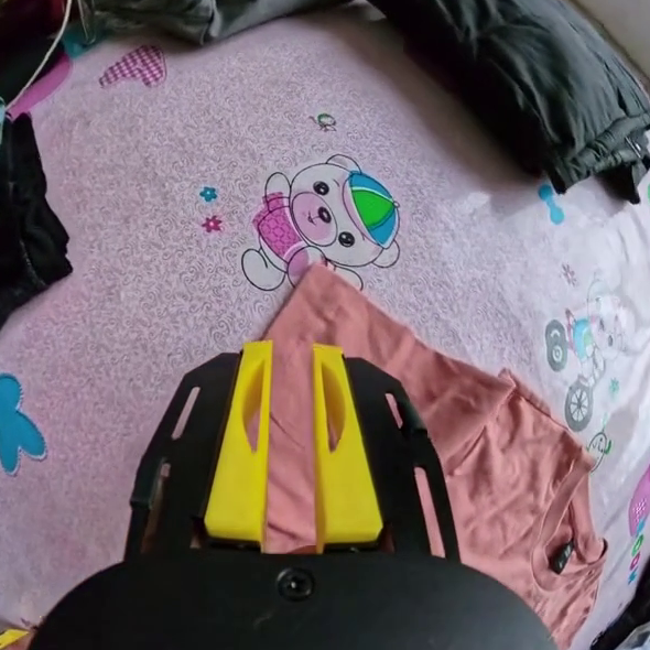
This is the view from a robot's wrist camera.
Q1. Please report the distance between the lens and the spot at pixel <474, 386>. I need it in cm.
A1. around 22.2 centimeters

Q2. Now find how far the spot at pixel <359, 235> is from the spot at pixel <85, 187>. I need it in cm.
A2. around 23.1 centimeters

Q3. Tell me how far into the scene the spot at pixel <85, 187> sits, measured from the camera. I need it in cm.
A3. around 19.6 centimeters

